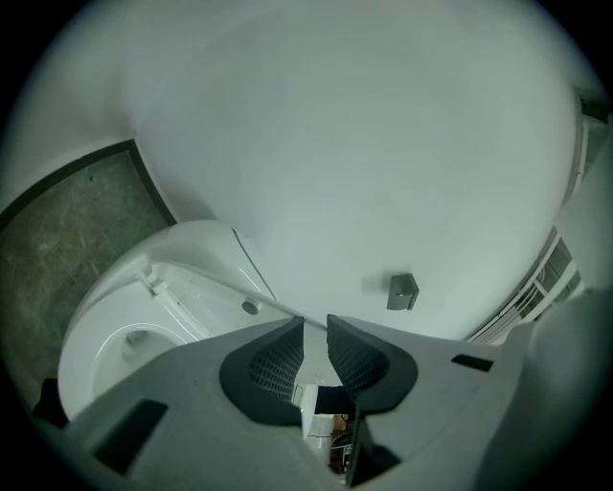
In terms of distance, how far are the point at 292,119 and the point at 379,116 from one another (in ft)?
0.735

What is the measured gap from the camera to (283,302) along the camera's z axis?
2.742 feet

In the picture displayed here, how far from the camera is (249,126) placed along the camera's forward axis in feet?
1.043

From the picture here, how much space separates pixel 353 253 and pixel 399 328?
942 mm

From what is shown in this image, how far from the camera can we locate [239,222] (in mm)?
518

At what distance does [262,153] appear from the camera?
367 mm

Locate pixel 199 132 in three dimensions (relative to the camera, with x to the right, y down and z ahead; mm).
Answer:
(-352, -357, 321)

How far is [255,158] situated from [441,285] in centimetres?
103.0

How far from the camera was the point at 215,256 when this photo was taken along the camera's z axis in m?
0.252

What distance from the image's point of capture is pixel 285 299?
0.813 meters

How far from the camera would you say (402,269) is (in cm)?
59.0

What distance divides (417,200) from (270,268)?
2.093 feet

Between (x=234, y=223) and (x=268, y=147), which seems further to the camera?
(x=234, y=223)

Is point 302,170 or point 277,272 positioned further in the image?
point 277,272

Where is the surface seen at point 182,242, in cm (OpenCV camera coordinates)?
(-24.4, -0.7, 22.3)

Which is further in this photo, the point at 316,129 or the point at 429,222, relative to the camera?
the point at 429,222

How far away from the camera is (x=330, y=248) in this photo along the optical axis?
0.555 metres

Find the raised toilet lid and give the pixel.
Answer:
[202, 279]
